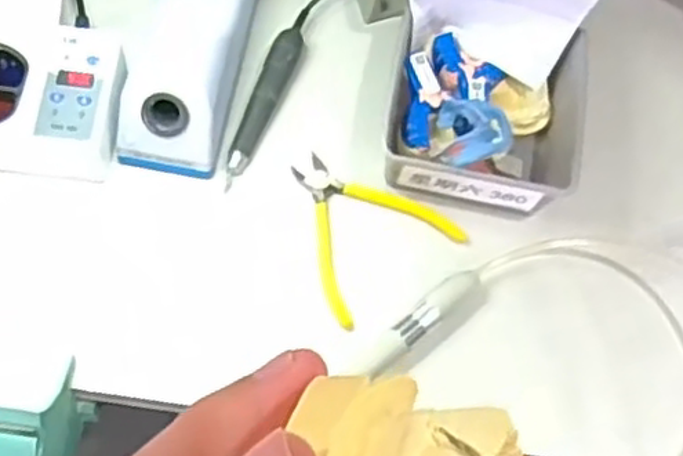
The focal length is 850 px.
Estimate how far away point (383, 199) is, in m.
0.707
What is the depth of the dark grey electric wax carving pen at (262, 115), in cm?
75.6
